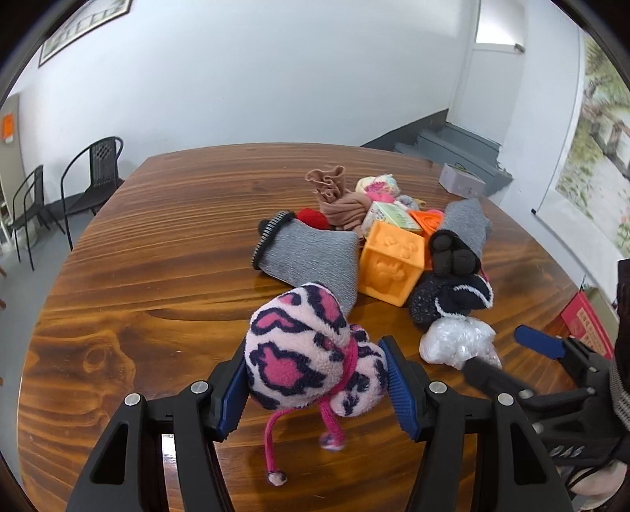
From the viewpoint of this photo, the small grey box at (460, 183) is 20 in away.
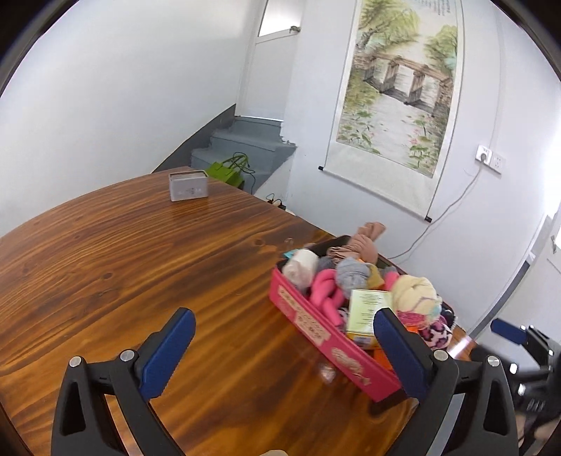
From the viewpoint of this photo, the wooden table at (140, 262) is 12 in away.
